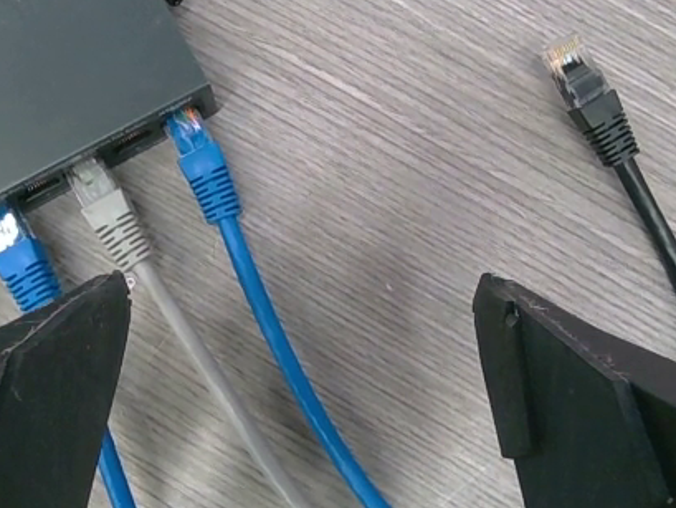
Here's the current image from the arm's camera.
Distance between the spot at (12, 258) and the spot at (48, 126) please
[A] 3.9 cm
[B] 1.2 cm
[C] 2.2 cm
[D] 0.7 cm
[A]
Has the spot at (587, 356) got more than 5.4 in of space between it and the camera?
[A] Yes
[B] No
[B]
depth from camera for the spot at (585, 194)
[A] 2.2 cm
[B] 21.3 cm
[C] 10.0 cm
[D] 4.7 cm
[B]
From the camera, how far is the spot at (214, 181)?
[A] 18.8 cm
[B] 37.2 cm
[A]
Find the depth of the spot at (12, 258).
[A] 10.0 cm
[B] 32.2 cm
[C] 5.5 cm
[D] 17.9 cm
[D]
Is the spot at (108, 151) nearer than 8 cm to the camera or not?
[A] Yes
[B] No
[B]
